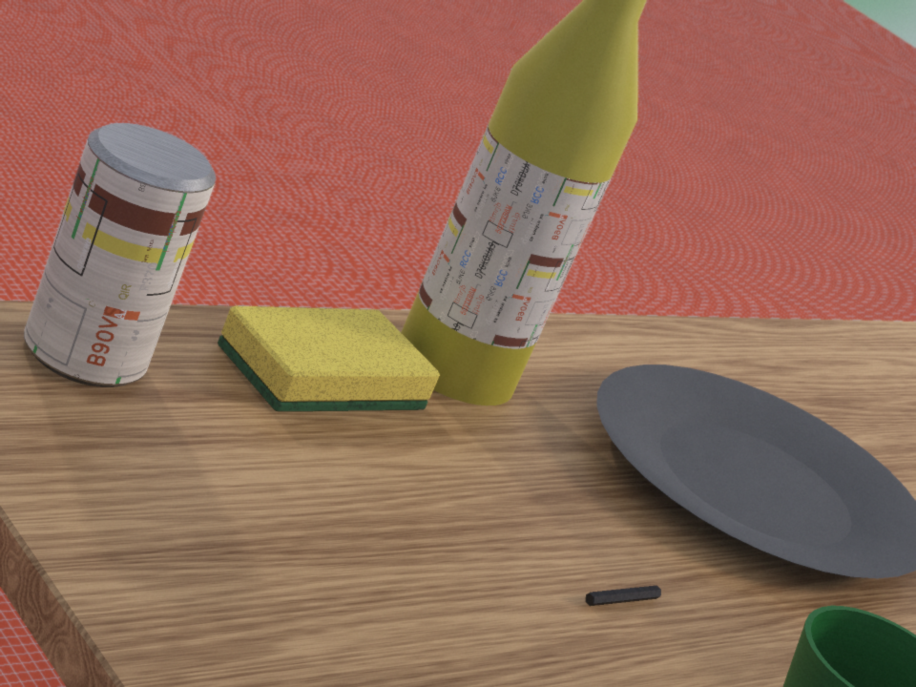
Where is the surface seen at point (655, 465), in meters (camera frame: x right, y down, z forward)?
(0.114, 0.071, 1.175)

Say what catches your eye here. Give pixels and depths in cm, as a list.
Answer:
- plate (761,469): 124.3 cm

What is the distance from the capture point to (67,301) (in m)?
1.011

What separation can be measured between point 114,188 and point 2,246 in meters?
1.956

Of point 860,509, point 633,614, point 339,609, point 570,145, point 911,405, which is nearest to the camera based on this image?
point 339,609

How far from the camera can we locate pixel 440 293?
3.815 ft

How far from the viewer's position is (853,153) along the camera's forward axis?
5.037 meters

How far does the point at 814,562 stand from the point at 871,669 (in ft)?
0.572

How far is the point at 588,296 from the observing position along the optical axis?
355.1cm

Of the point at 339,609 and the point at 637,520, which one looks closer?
the point at 339,609

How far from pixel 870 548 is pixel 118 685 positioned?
0.523m

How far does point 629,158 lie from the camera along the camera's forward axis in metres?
4.316

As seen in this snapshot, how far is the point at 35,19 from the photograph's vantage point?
370.5 cm

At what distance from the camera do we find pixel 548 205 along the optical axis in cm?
112.4

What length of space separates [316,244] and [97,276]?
2303 mm

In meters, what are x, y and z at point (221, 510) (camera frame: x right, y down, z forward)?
(-0.114, 0.081, 0.976)

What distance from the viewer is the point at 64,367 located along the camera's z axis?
102.3cm

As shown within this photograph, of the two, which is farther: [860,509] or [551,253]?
[860,509]
